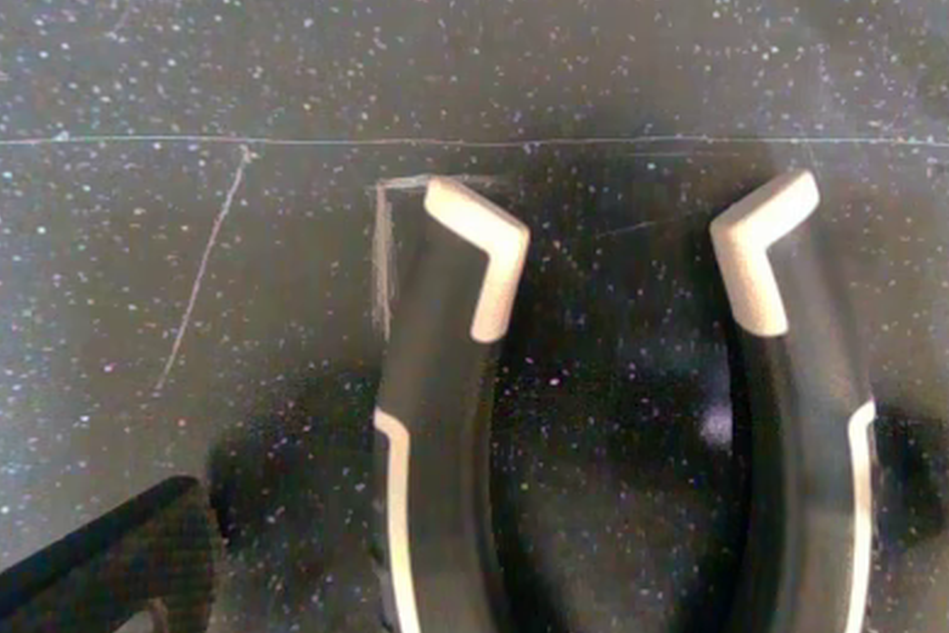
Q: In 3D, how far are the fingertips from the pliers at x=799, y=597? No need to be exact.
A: ~3 centimeters
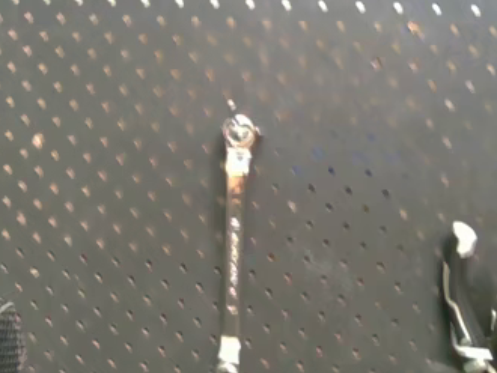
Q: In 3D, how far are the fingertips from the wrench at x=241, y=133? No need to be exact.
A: ~25 centimeters
